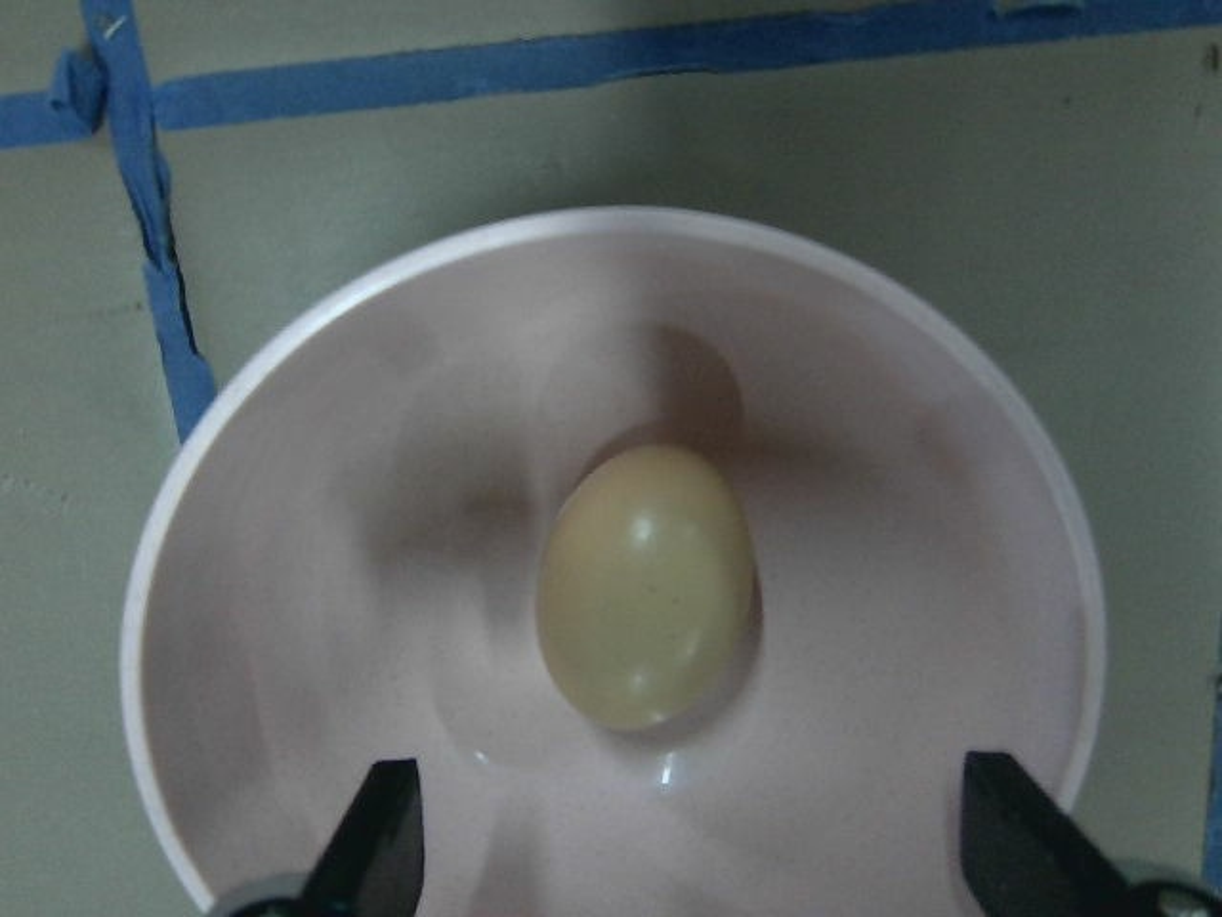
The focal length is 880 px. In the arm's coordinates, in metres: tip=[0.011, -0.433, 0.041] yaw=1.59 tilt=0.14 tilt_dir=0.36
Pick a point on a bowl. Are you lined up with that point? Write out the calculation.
Bowl: pixel (329, 619)
Spot straight below the gripper: (661, 671)
Offset right in the image ≈ -0.067 m
Offset up in the image ≈ 0.024 m
Image right, in the arm's axes = (cos(yaw), sin(yaw)) = (cos(1.59), sin(1.59)) = (-0.019, 1.000)
Image up, in the arm's axes = (-sin(yaw), cos(yaw)) = (-1.000, -0.019)
Move = offset right × image right + offset up × image up = -0.067 × (-0.019, 1.000) + 0.024 × (-1.000, -0.019) = (-0.023, -0.067) m
Target = tip + move = (0.011, -0.433) + (-0.023, -0.067) = (-0.012, -0.500) m
Length of the move = √((-0.023)² + (-0.067)²) = 0.071 m
Lined up (within 0.02 m)? 0.071 ≥ 0.02, so no
